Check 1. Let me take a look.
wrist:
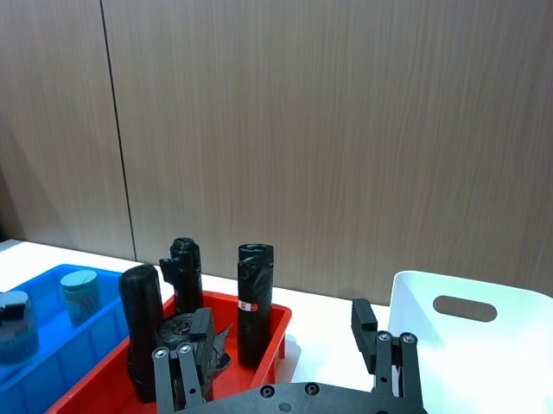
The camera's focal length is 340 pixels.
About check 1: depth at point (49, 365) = 37.8 centimetres.
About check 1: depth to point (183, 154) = 63.3 centimetres.
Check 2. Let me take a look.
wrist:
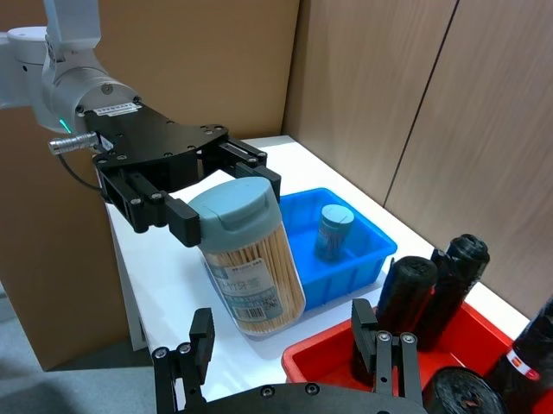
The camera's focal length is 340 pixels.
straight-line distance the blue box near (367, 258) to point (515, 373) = 19.2 centimetres.
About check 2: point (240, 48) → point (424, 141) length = 44.9 centimetres.
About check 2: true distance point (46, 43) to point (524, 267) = 62.9 centimetres.
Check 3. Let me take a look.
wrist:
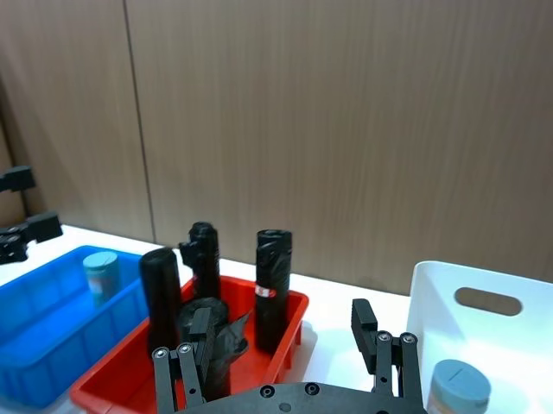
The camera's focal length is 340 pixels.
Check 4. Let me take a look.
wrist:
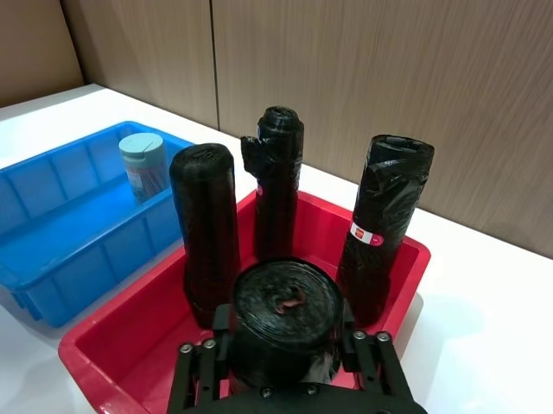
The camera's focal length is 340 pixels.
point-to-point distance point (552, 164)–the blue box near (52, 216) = 55.7 centimetres.
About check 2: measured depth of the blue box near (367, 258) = 45.4 centimetres.
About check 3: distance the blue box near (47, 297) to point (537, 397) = 68.0 centimetres.
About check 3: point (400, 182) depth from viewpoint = 52.8 centimetres.
